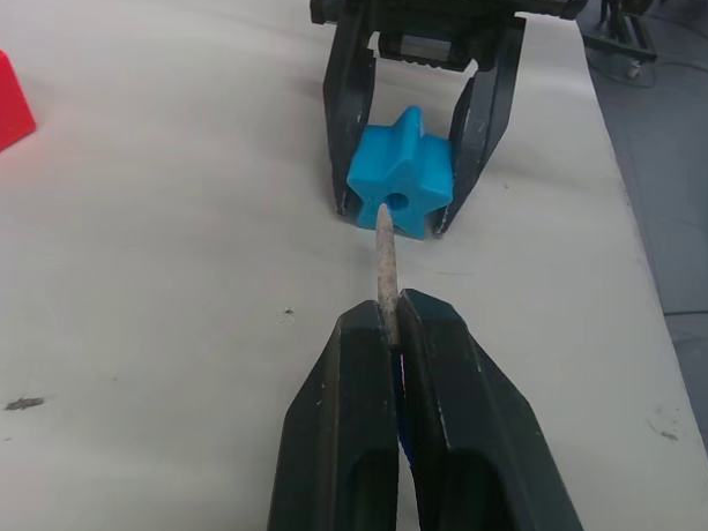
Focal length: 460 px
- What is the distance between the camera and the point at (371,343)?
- Around 7.2 centimetres.
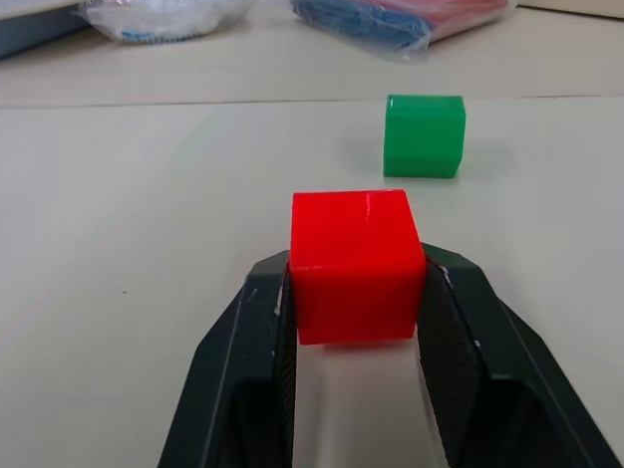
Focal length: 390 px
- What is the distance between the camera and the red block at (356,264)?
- Around 8.0 centimetres.
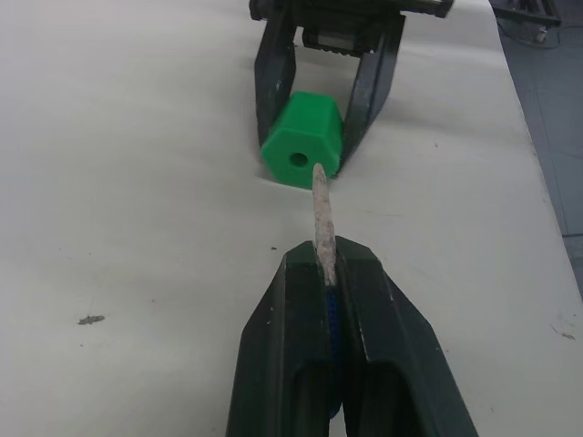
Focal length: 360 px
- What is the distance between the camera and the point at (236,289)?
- Around 12.9 centimetres.
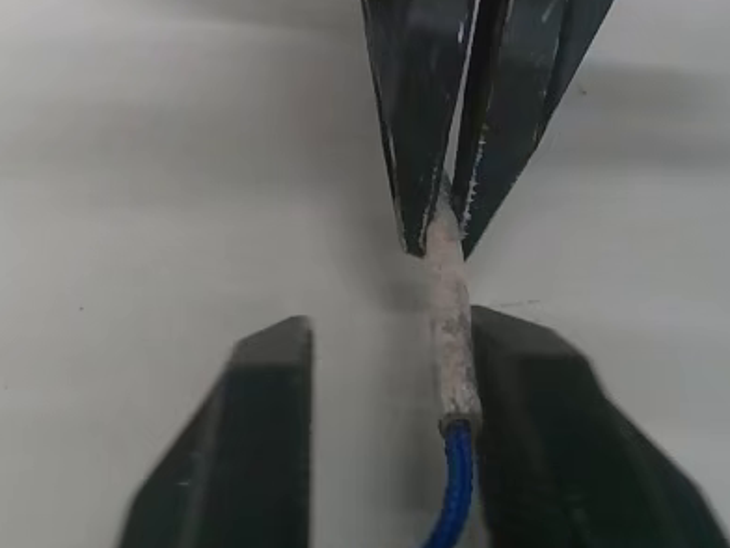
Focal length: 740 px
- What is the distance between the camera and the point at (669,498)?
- Around 6.9 centimetres.
